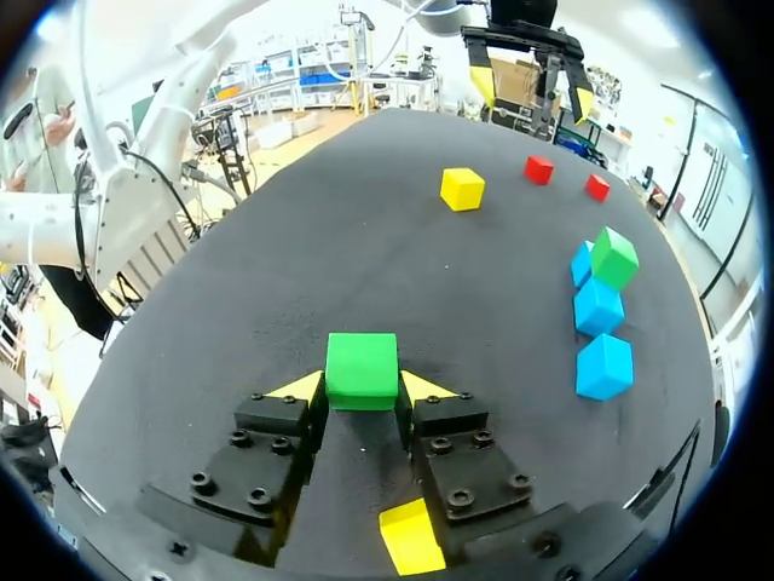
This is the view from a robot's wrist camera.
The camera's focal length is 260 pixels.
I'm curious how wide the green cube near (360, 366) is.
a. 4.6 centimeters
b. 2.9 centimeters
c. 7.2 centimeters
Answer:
b
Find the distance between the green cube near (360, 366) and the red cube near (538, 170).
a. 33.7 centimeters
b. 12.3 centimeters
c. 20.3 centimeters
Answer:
a
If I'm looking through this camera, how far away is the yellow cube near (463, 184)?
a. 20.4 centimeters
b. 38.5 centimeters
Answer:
a
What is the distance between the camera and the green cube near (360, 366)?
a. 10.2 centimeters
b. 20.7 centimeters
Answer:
a
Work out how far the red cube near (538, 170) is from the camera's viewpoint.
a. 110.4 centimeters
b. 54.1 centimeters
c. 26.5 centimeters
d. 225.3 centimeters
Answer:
c
